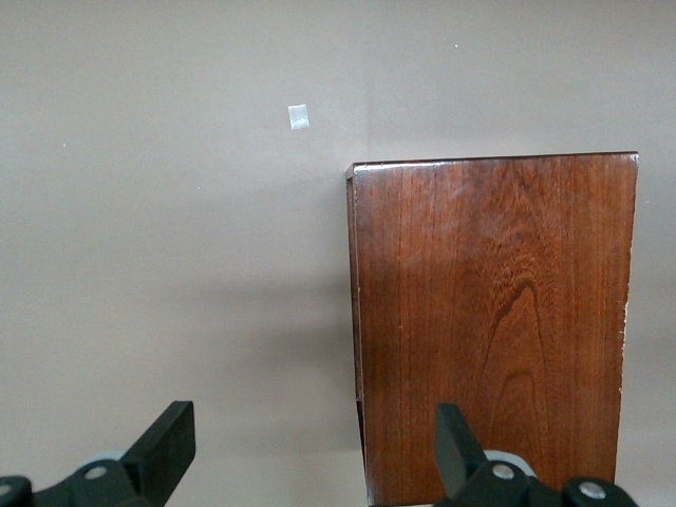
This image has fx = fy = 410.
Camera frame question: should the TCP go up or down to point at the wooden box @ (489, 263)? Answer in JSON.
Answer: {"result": "up"}
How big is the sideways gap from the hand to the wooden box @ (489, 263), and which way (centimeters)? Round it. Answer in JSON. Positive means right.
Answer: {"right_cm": 15}
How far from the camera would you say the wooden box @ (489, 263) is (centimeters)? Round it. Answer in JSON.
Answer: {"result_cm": 37}
